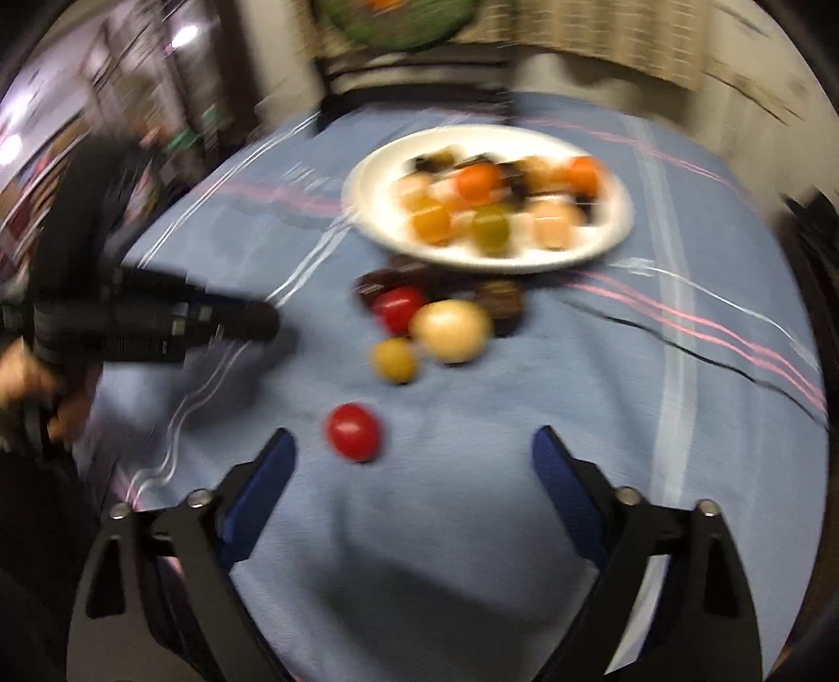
true width of the lone red tomato at [354, 432] - 1.4 inches
the lone red tomato at [354, 432] distance from viewpoint - 6.2 inches
